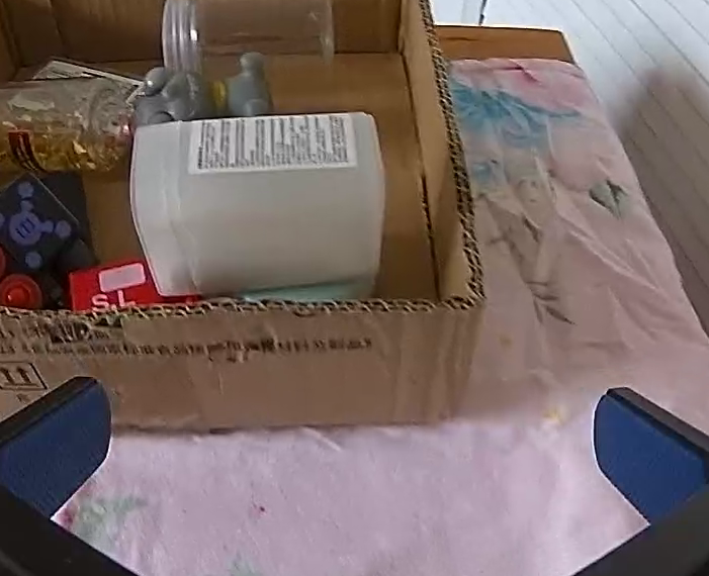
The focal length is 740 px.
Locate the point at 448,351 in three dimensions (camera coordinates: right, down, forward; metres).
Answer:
(0.031, 0.021, 0.249)

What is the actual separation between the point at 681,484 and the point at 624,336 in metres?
0.229

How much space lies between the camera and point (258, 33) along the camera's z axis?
0.377 meters

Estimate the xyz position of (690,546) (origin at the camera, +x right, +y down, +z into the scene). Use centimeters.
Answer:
(3.3, 2.6, 6.7)

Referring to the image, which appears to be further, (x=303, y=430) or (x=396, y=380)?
(x=303, y=430)

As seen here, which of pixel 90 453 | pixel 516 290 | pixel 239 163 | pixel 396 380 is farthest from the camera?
pixel 516 290

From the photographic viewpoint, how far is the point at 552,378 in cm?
30.5

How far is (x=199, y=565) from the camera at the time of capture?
0.257m

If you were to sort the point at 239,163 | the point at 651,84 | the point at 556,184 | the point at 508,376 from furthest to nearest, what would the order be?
the point at 651,84 → the point at 556,184 → the point at 508,376 → the point at 239,163

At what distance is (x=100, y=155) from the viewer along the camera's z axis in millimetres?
345

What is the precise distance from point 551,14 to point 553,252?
0.418m

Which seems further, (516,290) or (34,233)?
(516,290)

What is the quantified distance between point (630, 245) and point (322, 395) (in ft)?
0.593

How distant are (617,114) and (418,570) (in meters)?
0.462

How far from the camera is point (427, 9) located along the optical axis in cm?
35.3

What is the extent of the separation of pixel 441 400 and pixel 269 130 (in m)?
0.115

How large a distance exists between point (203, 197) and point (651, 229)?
0.771 ft

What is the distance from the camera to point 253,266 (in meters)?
0.263

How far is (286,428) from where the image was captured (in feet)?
0.957

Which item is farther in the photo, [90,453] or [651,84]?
[651,84]

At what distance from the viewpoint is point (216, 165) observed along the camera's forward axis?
0.787 ft

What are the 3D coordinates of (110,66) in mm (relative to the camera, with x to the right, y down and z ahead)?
(-146, -131, 421)

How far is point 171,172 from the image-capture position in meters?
0.241
